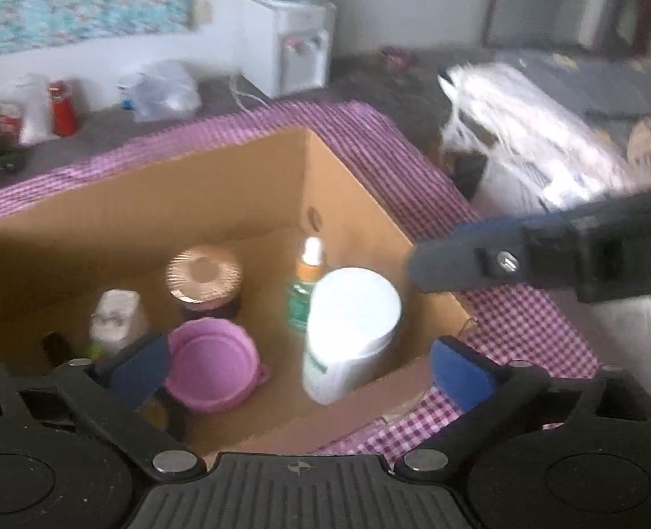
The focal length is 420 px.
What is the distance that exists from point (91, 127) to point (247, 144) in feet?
3.909

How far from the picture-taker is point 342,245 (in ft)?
1.055

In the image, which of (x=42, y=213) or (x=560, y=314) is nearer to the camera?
(x=42, y=213)

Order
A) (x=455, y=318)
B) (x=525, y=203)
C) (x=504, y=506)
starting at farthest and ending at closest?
(x=525, y=203) > (x=455, y=318) > (x=504, y=506)

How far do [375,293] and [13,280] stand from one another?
0.890ft

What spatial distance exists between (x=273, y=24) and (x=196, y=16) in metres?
0.269

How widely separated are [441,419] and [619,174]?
38.0 cm

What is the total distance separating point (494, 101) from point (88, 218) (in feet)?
1.740

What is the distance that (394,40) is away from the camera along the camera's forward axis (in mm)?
1673

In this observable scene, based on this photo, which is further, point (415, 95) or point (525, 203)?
point (415, 95)

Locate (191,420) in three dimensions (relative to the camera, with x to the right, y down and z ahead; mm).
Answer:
(-89, 107, 263)

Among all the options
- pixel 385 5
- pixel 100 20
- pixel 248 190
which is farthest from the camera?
pixel 385 5

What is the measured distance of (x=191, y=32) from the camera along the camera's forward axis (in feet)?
3.993

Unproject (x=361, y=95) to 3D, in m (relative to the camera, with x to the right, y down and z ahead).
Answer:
(0.136, -0.616, 1.457)

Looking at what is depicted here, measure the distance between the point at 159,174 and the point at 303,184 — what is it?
0.125m

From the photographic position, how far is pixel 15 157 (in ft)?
3.418

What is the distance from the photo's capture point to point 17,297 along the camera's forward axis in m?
0.274

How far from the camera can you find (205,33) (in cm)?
124.1

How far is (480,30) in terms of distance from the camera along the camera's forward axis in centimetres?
188.9

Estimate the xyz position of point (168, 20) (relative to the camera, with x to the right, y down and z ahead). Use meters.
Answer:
(-0.504, -0.790, 1.138)

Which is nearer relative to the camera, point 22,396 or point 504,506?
point 504,506

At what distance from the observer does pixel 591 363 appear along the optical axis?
0.334 m

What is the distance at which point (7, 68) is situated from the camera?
91.6 cm
